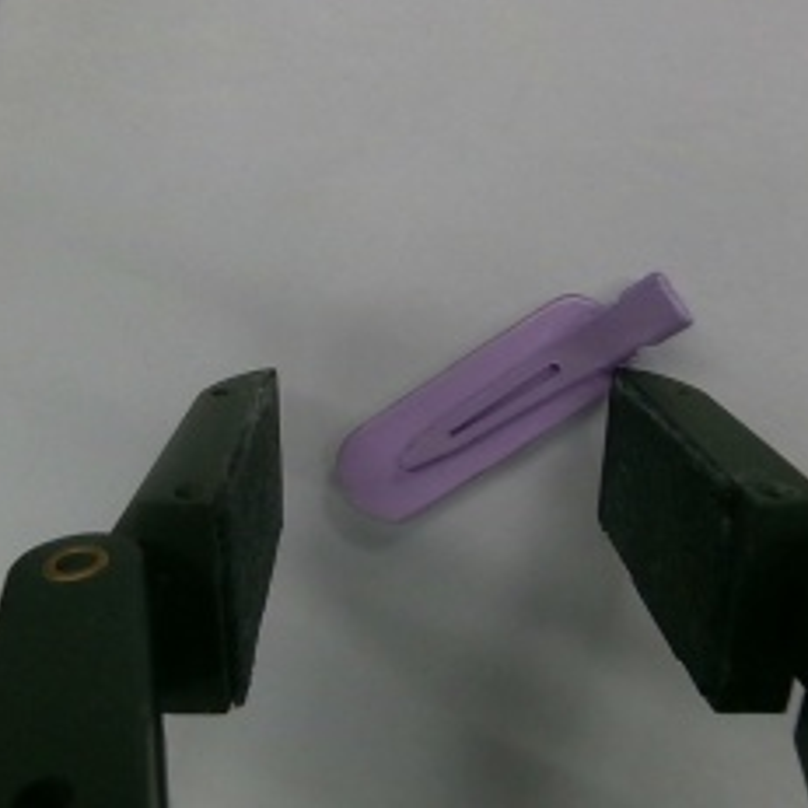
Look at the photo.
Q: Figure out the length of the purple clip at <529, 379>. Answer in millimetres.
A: I make the purple clip at <529, 379> about 51 millimetres.
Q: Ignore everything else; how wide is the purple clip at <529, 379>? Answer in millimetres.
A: Probably around 15 millimetres.
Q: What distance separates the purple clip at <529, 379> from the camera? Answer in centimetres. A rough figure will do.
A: About 11 centimetres from the camera.
